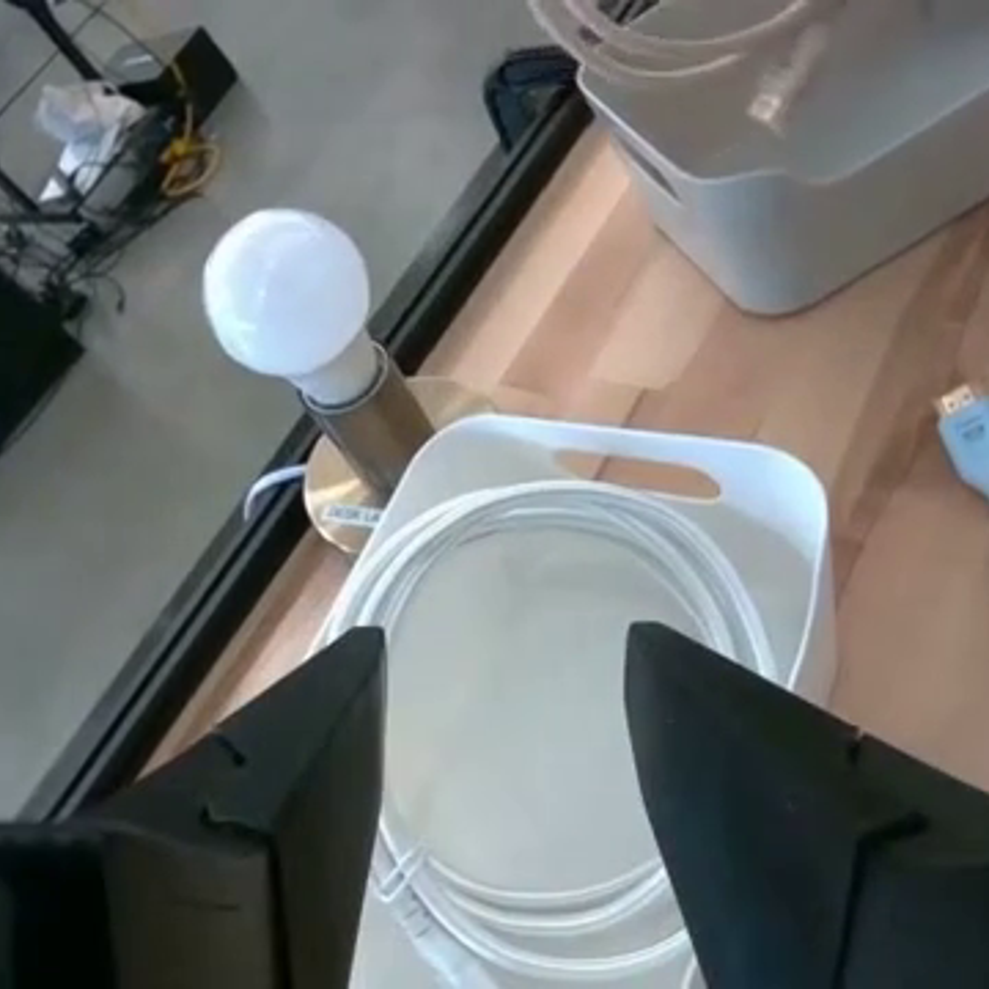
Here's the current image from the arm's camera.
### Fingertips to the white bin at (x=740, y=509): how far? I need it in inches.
About 7.0 in

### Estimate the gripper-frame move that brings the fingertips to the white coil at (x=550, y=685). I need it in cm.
3.7 cm to the right, then 11.7 cm down, then 18.6 cm forward

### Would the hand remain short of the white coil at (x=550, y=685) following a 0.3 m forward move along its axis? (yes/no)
No

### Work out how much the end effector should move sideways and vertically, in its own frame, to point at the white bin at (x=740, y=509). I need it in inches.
3.4 in to the right, then 1.5 in down

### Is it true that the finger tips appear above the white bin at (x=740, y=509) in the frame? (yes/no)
No

